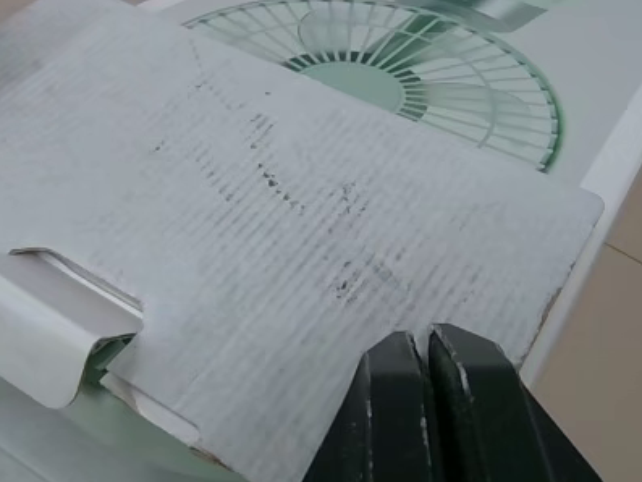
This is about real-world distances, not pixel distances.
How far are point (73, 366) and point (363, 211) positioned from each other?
0.188 ft

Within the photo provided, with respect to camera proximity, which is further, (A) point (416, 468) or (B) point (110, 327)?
(B) point (110, 327)

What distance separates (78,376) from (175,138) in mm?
58

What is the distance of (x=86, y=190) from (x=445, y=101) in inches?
3.45

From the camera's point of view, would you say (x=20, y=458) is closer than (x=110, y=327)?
No

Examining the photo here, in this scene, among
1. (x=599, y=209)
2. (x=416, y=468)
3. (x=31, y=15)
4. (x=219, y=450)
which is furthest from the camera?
(x=31, y=15)

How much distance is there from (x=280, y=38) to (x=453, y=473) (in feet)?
0.46

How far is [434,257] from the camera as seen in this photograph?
0.11m

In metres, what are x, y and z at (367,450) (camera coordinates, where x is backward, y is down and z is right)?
(-0.066, 0.022, 0.005)

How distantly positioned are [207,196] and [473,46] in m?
0.10

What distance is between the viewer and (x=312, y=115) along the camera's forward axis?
14.1 cm

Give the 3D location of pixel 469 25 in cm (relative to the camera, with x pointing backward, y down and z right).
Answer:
(-18.8, -6.3, 4.4)

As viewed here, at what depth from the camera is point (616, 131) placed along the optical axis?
14.9 centimetres

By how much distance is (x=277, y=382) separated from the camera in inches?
3.81

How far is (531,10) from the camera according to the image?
0.20m

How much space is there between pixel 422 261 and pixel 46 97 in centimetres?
9.2

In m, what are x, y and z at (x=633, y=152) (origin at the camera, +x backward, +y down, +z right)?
(-0.144, -0.021, 0.073)

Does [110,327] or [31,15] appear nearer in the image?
[110,327]

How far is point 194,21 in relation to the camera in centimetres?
18.4

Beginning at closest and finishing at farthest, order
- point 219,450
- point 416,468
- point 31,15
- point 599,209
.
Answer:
point 416,468 < point 219,450 < point 599,209 < point 31,15

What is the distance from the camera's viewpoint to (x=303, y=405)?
0.09m

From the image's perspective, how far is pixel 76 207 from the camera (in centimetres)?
12.4

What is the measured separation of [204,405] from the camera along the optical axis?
0.09 metres
